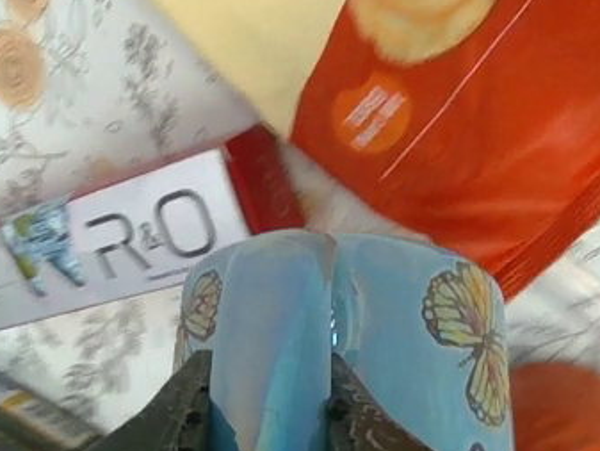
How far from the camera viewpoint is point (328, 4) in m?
0.26

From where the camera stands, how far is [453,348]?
0.532 feet

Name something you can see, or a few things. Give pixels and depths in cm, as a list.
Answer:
- toothpaste box (107, 243): 31.1 cm
- mug (410, 332): 15.8 cm

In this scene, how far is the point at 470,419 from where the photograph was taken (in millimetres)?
158

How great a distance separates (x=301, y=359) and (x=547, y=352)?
200 mm

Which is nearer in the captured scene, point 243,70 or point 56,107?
point 243,70

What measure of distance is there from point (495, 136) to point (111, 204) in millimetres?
150

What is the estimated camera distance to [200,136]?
0.33 m

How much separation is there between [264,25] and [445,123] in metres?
0.07

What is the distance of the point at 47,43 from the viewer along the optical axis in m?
0.35

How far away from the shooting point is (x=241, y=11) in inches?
10.58

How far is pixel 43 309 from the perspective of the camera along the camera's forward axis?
0.34 meters

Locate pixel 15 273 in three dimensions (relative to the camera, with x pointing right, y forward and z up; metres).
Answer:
(-0.130, 0.343, -0.022)

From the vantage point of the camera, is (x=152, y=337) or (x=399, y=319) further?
(x=152, y=337)

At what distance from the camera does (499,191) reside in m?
0.25

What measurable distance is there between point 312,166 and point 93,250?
0.10 m

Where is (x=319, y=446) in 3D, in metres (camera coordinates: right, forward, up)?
(0.003, 0.106, -0.031)

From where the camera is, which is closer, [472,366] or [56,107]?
[472,366]
